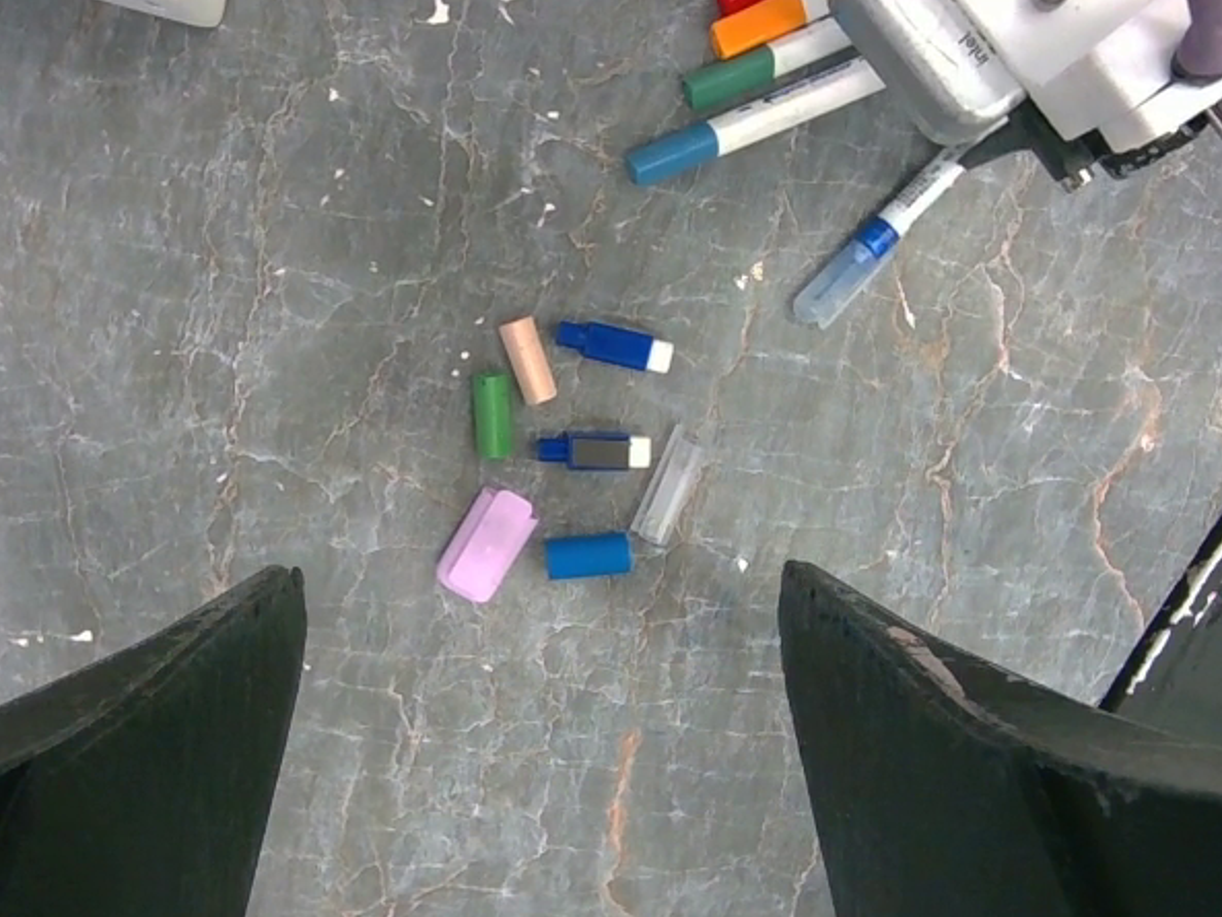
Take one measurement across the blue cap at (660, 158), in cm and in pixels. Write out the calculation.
True span: about 3.2 cm
Endpoints: (628, 172), (716, 136)
Span in pixels = sqrt((716 - 628)^2 + (172 - 136)^2) = 95 px
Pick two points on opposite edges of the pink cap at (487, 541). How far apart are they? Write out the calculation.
True span: about 4.2 cm
Endpoints: (457, 594), (516, 495)
Span in pixels = sqrt((516 - 457)^2 + (594 - 495)^2) = 115 px
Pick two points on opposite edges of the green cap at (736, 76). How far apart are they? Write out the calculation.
True span: about 3.2 cm
Endpoints: (684, 95), (774, 63)
Span in pixels = sqrt((774 - 684)^2 + (95 - 63)^2) = 96 px
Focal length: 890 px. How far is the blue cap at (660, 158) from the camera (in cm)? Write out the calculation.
Depth = focal length * true span / span in pixels = 890 * 3.2 / 95 = 30.0 cm
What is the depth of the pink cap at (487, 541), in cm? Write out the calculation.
Depth = focal length * true span / span in pixels = 890 * 4.2 / 115 = 32.5 cm
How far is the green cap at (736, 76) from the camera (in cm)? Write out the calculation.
Depth = focal length * true span / span in pixels = 890 * 3.2 / 96 = 29.7 cm
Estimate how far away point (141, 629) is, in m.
0.343
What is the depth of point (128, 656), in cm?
10.3
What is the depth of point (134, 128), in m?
0.309
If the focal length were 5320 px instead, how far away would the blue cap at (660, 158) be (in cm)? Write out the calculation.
Depth = focal length * true span / span in pixels = 5320 * 3.2 / 95 = 179.2 cm
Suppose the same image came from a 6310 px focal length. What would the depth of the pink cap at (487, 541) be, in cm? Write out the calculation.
Depth = focal length * true span / span in pixels = 6310 * 4.2 / 115 = 230.5 cm
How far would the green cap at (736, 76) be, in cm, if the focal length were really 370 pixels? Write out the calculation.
Depth = focal length * true span / span in pixels = 370 * 3.2 / 96 = 12.3 cm
